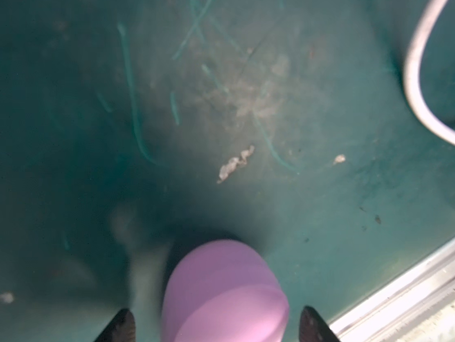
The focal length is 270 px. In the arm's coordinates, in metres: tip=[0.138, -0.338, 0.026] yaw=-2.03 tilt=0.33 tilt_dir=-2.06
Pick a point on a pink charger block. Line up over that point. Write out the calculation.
Pink charger block: at (226, 308)
Going straight down, the gripper lands at: (216, 313)
Offset right in the picture: about 0.000 m
Offset up in the picture: about 0.013 m
Picture right, in the arm's axes = (cos(yaw), sin(yaw)) = (cos(-2.03), sin(-2.03)) = (-0.443, -0.896)
Picture up, in the arm's axes = (-sin(yaw), cos(yaw)) = (0.896, -0.443)
Move = offset right * picture right + offset up * picture up = 0.000 * (-0.443, -0.896) + 0.013 * (0.896, -0.443) = (0.012, -0.006) m
New position = tip + move = (0.138, -0.338) + (0.012, -0.006) = (0.150, -0.344) m
Distance to move = sqrt(0.012^2 + (-0.006)^2) = 0.013 m
Already lined up (within 0.02 m)? 0.013 < 0.02, so yes
